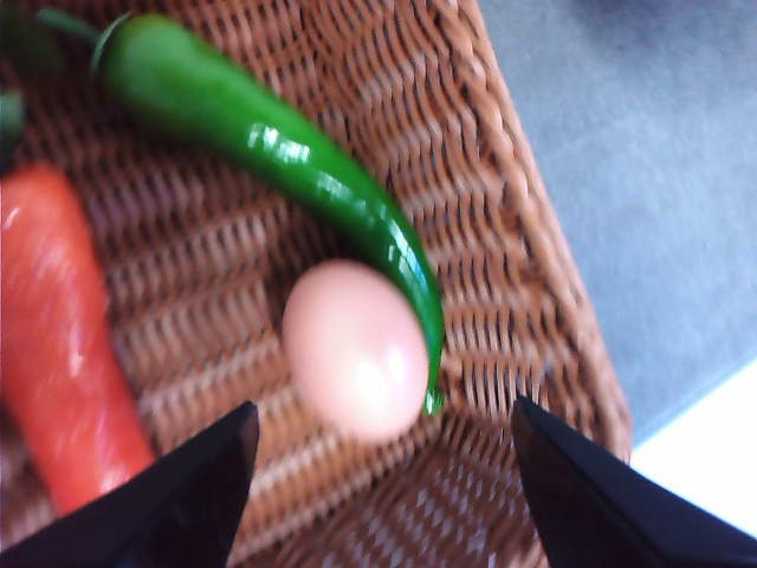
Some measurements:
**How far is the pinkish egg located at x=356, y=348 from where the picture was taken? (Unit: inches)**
6.5in

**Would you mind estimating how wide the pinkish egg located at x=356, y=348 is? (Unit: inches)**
1.8in

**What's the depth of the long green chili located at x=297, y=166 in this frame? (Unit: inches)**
6.5in

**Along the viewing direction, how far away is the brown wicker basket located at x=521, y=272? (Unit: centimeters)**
18.3cm

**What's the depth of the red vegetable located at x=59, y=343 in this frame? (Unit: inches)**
5.7in

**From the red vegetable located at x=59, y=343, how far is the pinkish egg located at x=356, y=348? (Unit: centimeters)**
8.1cm

